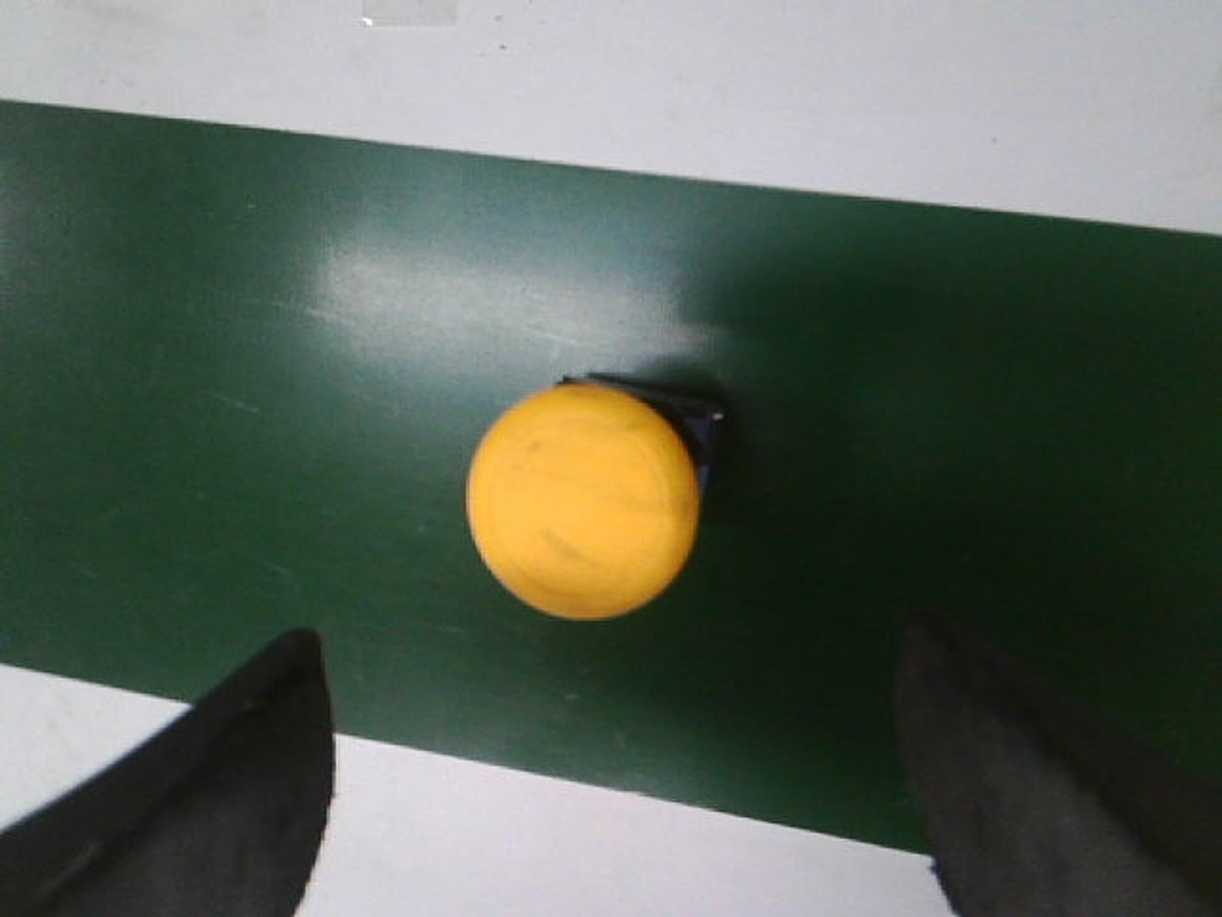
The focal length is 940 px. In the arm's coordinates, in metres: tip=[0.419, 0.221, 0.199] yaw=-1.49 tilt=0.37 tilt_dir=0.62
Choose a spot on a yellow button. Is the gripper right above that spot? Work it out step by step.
Yellow button: pixel (583, 495)
Going straight down, the gripper lands at: (714, 552)
Offset right in the image ≈ -0.011 m
Offset up in the image ≈ 0.022 m
Image right, in the arm's axes = (cos(yaw), sin(yaw)) = (cos(-1.49), sin(-1.49)) = (0.081, -0.997)
Image up, in the arm's axes = (-sin(yaw), cos(yaw)) = (0.997, 0.081)
Move = offset right × image right + offset up × image up = -0.011 × (0.081, -0.997) + 0.022 × (0.997, 0.081) = (0.021, 0.013) m
New position = tip + move = (0.419, 0.221) + (0.021, 0.013) = (0.440, 0.234) m
Distance to move = √(0.021² + 0.013²) = 0.025 m
Lined up (within 0.02 m)? 0.025 ≥ 0.02, so no
